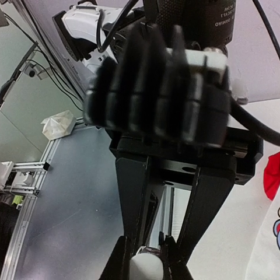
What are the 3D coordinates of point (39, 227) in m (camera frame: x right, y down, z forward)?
(-0.343, 0.294, 0.582)

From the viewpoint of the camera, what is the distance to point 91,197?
58.0 centimetres

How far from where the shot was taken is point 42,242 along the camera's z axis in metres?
0.535

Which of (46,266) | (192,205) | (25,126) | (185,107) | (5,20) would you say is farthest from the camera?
(25,126)

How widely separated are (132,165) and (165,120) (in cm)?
7.7

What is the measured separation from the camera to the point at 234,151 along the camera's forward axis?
108 millimetres

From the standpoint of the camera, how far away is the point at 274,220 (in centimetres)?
31.4

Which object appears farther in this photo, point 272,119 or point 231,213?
point 272,119

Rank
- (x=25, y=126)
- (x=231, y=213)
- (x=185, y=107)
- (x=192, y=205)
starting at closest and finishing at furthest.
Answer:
(x=185, y=107) → (x=192, y=205) → (x=231, y=213) → (x=25, y=126)

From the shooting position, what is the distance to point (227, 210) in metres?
0.414

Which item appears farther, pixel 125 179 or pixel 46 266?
pixel 46 266

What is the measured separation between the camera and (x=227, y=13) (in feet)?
0.329

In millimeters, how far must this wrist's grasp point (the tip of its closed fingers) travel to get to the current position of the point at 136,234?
16

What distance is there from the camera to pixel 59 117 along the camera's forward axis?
824mm

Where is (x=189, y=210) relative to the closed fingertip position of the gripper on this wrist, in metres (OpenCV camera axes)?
(0.022, -0.013, 0.009)

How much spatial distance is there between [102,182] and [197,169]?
529 mm

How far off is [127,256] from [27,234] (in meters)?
0.692

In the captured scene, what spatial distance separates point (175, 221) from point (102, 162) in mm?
321

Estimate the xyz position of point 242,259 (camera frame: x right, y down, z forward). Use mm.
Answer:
(211, 249, 330)

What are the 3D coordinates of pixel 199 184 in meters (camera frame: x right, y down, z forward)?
(0.031, 0.024, 0.102)

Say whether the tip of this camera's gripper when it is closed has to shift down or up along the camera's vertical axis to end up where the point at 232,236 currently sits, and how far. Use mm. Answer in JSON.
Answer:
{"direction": "down", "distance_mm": 158}

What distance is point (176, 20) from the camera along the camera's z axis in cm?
11.3

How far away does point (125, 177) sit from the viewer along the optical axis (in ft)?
0.372

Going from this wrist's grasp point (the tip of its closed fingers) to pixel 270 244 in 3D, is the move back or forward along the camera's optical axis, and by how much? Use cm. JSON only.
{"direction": "forward", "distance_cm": 19.9}

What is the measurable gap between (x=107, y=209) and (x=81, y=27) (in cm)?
45.0

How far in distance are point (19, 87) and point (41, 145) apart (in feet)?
1.984

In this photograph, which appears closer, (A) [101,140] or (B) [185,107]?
(B) [185,107]
